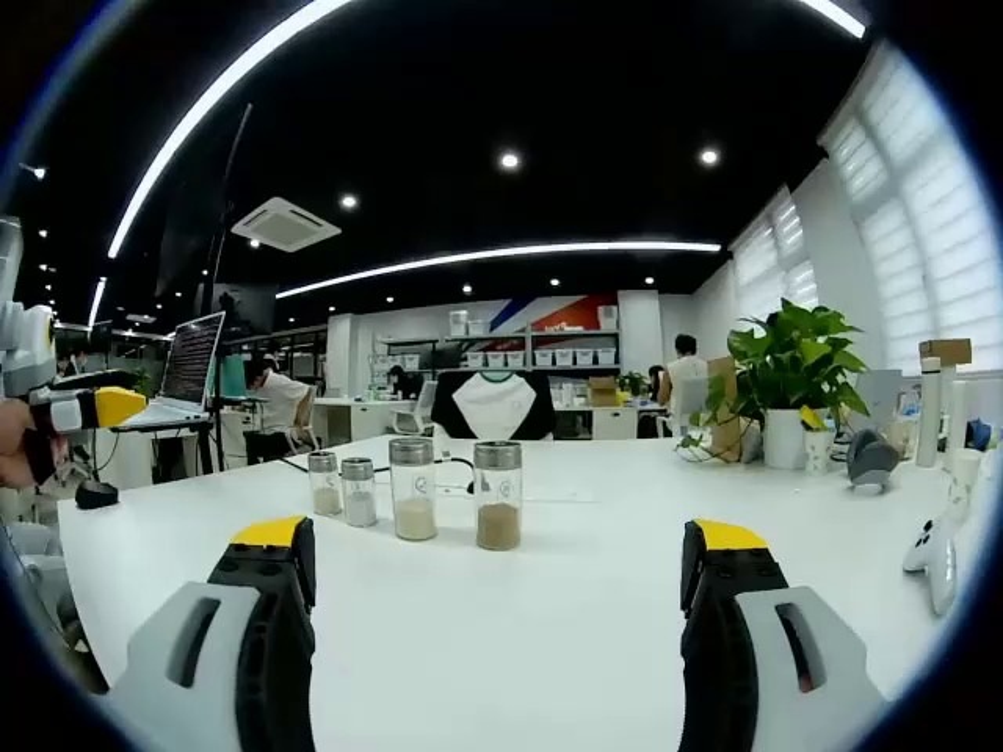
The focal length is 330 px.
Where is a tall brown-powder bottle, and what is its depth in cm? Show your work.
Pixel: (499, 495)
Edge pixels: (475, 496), (522, 494)
Apparent size = √((522 - 475)² + (496 - 494)²) = 47 px
Physical size ≈ 5.2 cm
Distance from the camera = focal length · physical size / apparent size = 330 · 5.2 / 47 = 36.5 cm
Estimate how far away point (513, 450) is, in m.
0.346
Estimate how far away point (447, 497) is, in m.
0.520
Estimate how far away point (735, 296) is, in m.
3.252
